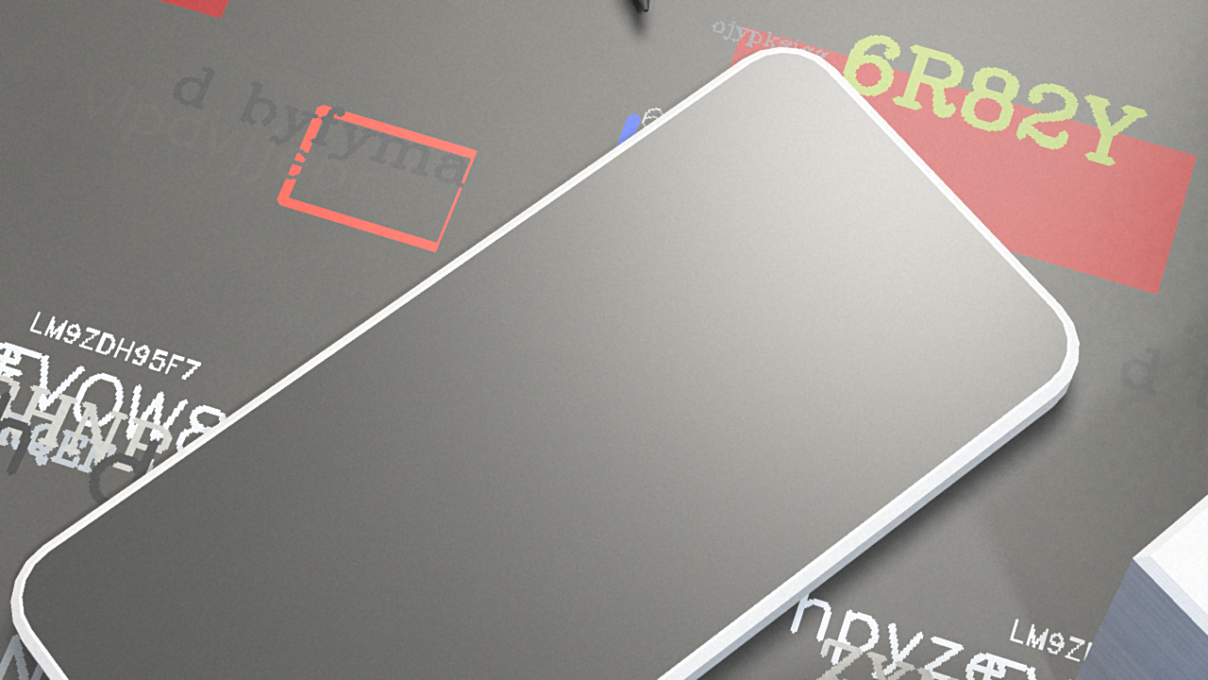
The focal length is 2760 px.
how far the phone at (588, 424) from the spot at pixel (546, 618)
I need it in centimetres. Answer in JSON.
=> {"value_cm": 3.2}
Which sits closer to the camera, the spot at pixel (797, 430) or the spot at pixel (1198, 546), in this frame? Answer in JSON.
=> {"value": "spot at pixel (1198, 546)"}
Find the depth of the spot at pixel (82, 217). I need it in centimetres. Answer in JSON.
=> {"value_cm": 44.9}
